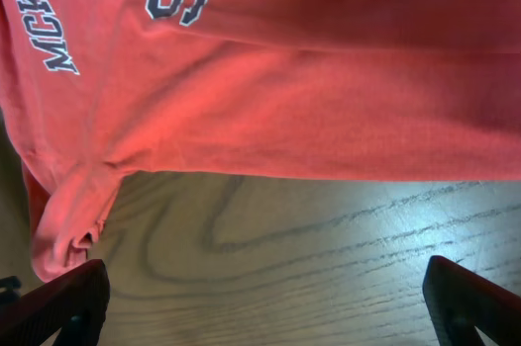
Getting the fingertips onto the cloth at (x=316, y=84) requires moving 27 mm to the right, 40 mm up and 100 mm forward.
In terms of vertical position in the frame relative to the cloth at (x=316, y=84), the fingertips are further down.
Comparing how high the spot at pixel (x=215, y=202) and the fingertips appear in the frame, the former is higher.
